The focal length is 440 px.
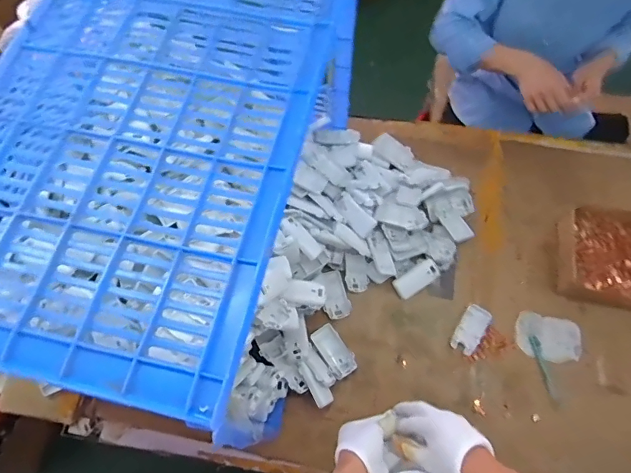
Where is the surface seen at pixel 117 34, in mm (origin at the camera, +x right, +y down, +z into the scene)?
(-262, -266, 581)

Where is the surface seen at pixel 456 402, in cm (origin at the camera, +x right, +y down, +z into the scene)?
(24.6, 29.0, 78.2)

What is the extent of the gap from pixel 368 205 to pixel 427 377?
33.3cm

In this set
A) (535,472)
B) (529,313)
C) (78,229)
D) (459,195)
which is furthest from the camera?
(459,195)

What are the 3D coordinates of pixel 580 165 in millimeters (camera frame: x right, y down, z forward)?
(576, -154, 979)

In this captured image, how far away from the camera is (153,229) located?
46.5cm

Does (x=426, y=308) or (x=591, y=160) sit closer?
(x=426, y=308)

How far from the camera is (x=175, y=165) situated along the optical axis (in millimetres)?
497

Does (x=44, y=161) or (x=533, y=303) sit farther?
(x=533, y=303)

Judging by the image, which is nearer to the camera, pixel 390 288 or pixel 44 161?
pixel 44 161

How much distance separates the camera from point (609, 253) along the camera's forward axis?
0.868 meters

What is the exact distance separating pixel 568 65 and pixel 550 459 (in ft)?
3.009

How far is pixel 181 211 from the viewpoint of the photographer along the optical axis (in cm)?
47.4

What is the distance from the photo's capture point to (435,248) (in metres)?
0.869

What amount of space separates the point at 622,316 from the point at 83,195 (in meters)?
0.883

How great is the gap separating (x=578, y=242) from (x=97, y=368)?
0.818m

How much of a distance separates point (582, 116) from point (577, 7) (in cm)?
26.0

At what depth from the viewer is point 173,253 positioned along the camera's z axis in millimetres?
452

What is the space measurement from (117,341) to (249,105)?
0.299 m

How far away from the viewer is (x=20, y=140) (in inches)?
20.31

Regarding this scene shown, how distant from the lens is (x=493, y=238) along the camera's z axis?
0.863 m

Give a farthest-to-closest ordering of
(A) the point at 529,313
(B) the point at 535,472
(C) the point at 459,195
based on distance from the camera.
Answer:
(C) the point at 459,195 > (A) the point at 529,313 > (B) the point at 535,472

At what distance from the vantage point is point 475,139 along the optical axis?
0.964 meters
